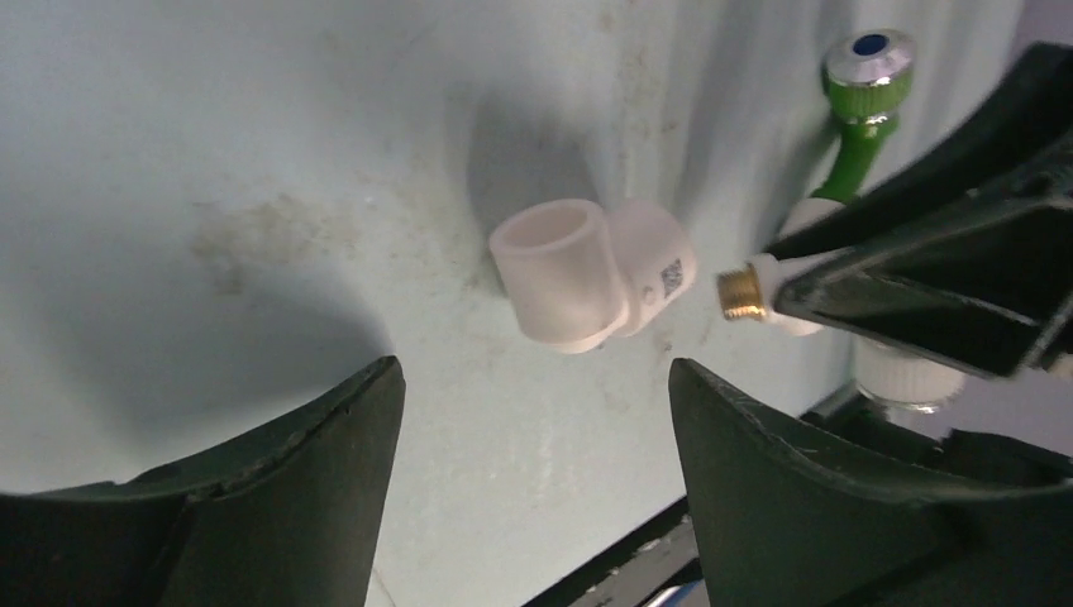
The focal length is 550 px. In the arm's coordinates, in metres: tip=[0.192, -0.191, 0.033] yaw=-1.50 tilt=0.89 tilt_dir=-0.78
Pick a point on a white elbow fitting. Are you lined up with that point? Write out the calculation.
White elbow fitting: pixel (597, 266)
Spot straight below the gripper: (470, 339)
Error right in the picture ≈ 0.020 m
Error up in the picture ≈ 0.027 m
Picture right, in the arm's axes = (cos(yaw), sin(yaw)) = (cos(-1.50), sin(-1.50)) = (0.071, -0.997)
Picture up, in the arm's axes = (-sin(yaw), cos(yaw)) = (0.997, 0.071)
Move = error right × picture right + error up × picture up = 0.020 × (0.071, -0.997) + 0.027 × (0.997, 0.071) = (0.028, -0.018) m
Target = tip + move = (0.192, -0.191) + (0.028, -0.018) = (0.220, -0.209) m
Distance to move = √(0.028² + (-0.018)²) = 0.033 m
Lined up (within 0.02 m)? 0.033 ≥ 0.02, so no
